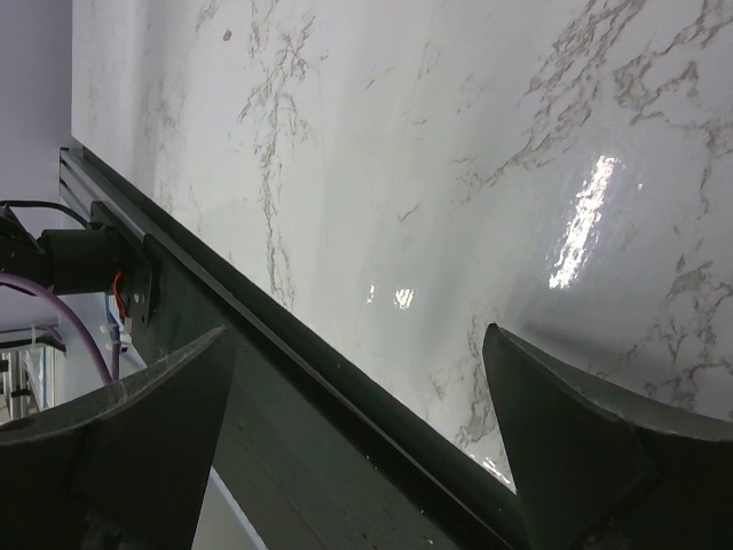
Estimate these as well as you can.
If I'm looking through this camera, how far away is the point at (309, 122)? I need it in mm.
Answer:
229 mm
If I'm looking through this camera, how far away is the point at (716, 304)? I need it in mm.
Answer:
114 mm
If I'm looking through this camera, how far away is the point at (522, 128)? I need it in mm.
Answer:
148 mm
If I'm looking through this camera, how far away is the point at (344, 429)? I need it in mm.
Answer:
226 mm
